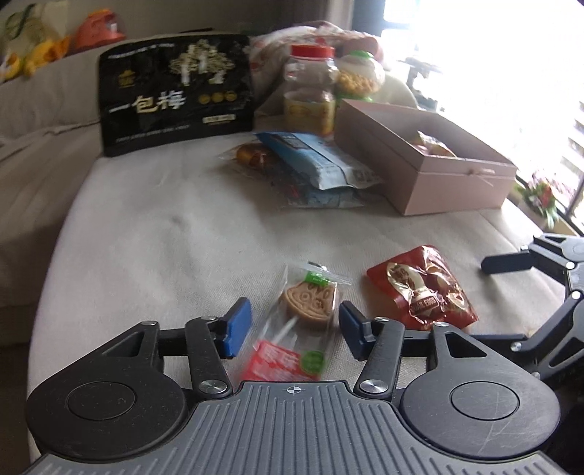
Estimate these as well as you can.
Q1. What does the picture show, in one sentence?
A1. A wrist camera view of a black gripper over a light table with several snack-like packets, a jar and some boxes on it.

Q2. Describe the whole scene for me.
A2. A black gripper is at the bottom of the view, over a pale tabletop with a clear packet and a red packet near it. Further back are a blue packet, a jar with a red lid, a black box with gold patterns and an open pinkish-brown box. Another black robotic part comes in from the right, and there's bright light at the top right.

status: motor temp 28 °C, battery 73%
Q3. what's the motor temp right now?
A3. The motor temp is 28 °C.

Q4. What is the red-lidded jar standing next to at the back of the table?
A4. It's next to the open pinkish-brown box.

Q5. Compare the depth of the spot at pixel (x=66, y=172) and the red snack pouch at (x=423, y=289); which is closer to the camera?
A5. the red snack pouch at (x=423, y=289)

